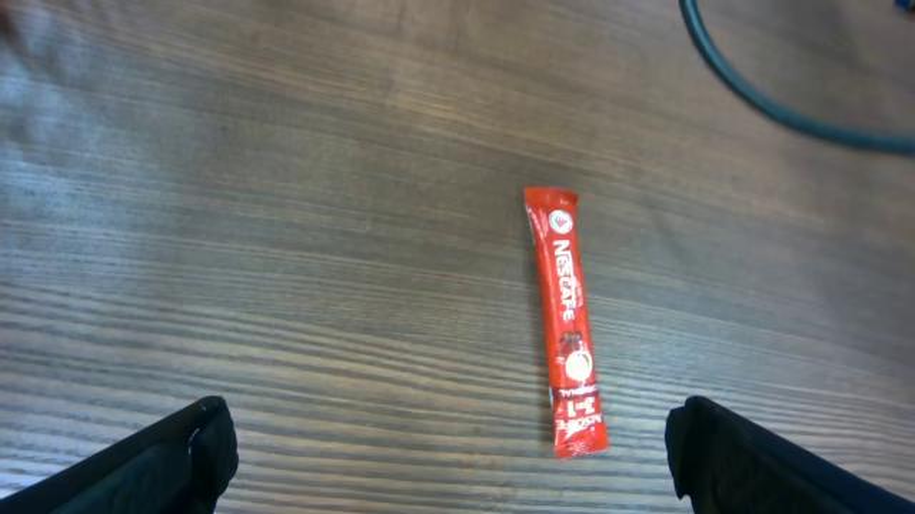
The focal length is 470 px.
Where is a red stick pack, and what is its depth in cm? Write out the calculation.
Location: (551, 202)
Edge pixels: (551, 189), (582, 453)
Size in pixels = sqrt((582 - 551)^2 + (453 - 189)^2) = 266 px
True size: about 15.4 cm
Depth = focal length * true size / size in pixels = 470 * 15.4 / 266 = 27.2 cm
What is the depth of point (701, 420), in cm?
9.0
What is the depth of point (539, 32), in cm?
30.6
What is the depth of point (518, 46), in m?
0.30
